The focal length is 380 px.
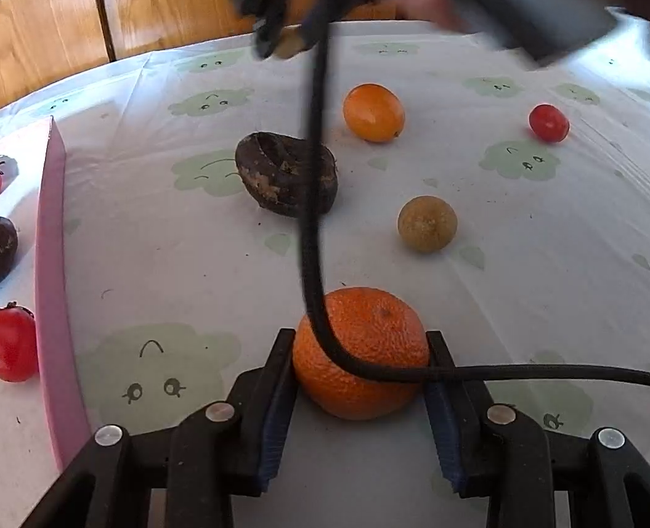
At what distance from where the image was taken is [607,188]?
0.624 ft

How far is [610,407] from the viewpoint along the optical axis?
0.338 ft

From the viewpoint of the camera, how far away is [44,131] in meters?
0.20

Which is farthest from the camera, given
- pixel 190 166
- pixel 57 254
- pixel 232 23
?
pixel 232 23

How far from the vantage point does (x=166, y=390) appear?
117mm

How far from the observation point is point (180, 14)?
14.20 inches

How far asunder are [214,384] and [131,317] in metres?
0.05

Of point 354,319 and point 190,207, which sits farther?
point 190,207

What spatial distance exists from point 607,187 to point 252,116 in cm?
24.2

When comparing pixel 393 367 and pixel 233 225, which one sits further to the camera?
pixel 233 225

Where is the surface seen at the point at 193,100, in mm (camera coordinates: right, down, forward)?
(-105, -125, 263)

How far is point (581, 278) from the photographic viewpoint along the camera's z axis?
0.14m

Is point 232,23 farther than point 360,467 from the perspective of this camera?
Yes

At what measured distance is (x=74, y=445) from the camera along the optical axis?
8.3 centimetres

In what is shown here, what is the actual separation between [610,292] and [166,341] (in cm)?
18.9

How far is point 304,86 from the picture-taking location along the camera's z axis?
271 mm

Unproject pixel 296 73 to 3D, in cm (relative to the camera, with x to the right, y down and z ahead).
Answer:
(-2.7, -16.1, 29.2)

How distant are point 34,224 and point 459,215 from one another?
206 millimetres

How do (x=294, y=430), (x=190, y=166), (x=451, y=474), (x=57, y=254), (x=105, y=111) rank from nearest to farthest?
1. (x=451, y=474)
2. (x=294, y=430)
3. (x=57, y=254)
4. (x=190, y=166)
5. (x=105, y=111)

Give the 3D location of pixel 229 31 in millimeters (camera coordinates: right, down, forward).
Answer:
(-125, -284, 395)

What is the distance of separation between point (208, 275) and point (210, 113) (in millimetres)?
151

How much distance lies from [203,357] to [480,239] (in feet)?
0.41

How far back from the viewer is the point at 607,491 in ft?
0.15
